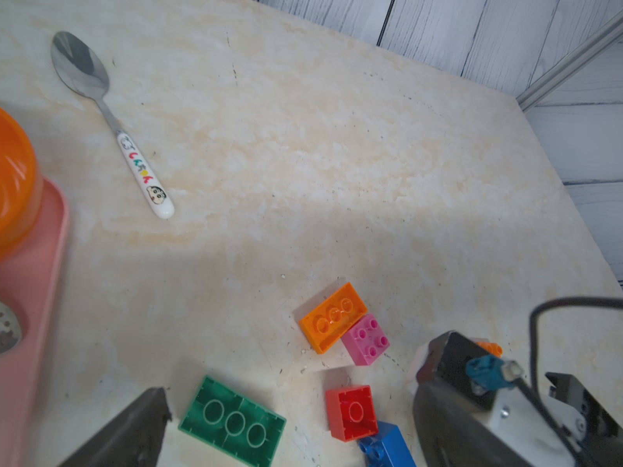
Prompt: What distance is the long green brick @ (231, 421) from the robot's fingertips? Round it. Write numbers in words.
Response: four inches

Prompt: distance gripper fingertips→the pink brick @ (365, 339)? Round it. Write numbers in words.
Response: six inches

